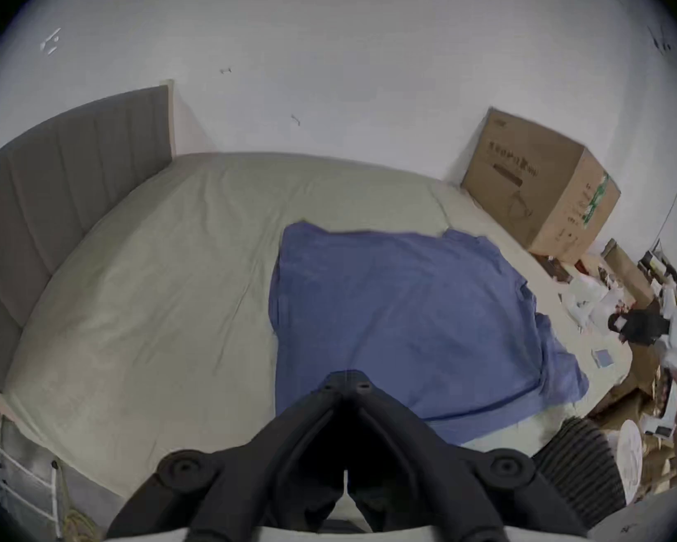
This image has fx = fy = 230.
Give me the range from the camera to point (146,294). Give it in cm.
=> 31.3 cm
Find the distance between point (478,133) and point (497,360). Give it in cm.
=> 116.7 cm
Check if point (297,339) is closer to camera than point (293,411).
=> nope
